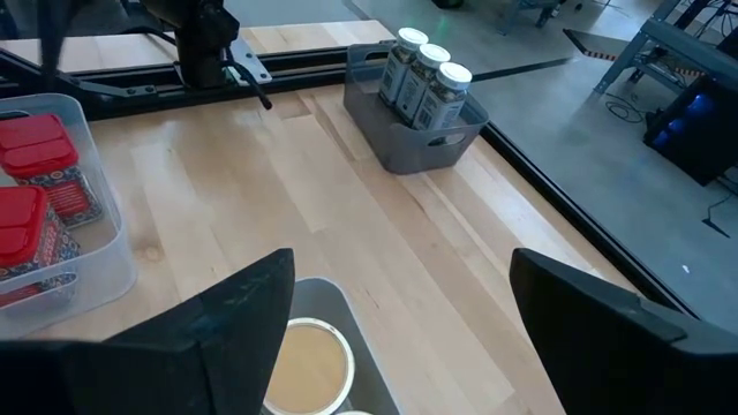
sideways and vertical correction to aim the gripper at the tan-lidded jar at pixel (307, 363)?
A) 1.8 inches to the left, then 4.2 inches up B) 1.8 inches to the right, then 4.2 inches up C) 1.8 inches to the right, then 4.2 inches down D) 1.8 inches to the left, then 4.2 inches down
Answer: D
